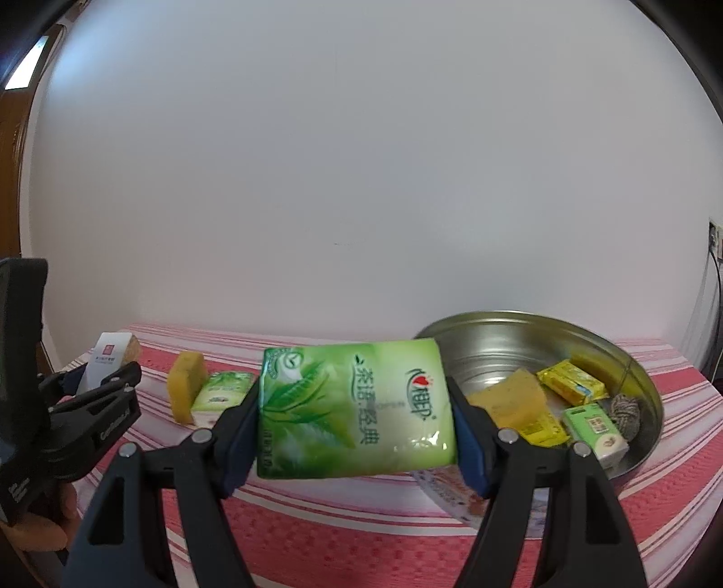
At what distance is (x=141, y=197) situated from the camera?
406mm

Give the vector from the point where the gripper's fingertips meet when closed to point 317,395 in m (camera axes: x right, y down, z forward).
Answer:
(-0.014, -0.007, -0.037)

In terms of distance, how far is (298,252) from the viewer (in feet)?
1.261

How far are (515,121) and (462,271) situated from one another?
0.737ft

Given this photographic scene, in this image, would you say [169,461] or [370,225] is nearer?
[169,461]

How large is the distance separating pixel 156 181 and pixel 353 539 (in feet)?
1.982

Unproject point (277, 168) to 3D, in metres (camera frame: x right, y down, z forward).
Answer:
(-0.108, -0.200, 0.343)

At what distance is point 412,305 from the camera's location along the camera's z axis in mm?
378

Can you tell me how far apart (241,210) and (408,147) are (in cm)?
25.8

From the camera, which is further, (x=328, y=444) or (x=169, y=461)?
(x=328, y=444)

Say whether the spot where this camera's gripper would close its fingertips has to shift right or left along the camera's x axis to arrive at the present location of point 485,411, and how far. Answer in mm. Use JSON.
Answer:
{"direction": "right", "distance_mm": 46}

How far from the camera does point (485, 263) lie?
1.098 feet

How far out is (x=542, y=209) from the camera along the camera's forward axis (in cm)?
28.9

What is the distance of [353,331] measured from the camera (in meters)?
0.410

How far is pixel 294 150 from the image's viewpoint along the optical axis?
32.9 centimetres

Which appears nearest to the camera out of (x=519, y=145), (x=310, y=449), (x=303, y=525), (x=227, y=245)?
(x=310, y=449)

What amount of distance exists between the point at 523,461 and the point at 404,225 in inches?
12.59

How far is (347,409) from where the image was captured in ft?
0.295

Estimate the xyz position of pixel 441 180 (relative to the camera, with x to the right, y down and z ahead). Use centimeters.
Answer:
(11.0, -16.4, 30.8)

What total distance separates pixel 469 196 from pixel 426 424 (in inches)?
12.27

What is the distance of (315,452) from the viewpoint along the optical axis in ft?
0.274

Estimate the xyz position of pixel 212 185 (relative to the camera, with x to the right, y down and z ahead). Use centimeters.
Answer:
(-22.9, -20.1, 37.1)

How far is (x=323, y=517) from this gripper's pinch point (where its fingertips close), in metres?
0.115

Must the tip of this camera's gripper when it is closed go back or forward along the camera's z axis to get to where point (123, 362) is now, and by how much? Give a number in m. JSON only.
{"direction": "forward", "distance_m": 0.049}

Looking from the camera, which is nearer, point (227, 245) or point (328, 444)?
point (328, 444)

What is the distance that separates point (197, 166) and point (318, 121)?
221 mm

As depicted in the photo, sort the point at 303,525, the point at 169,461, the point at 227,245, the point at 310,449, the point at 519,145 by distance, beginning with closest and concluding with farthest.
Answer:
1. the point at 169,461
2. the point at 310,449
3. the point at 303,525
4. the point at 519,145
5. the point at 227,245
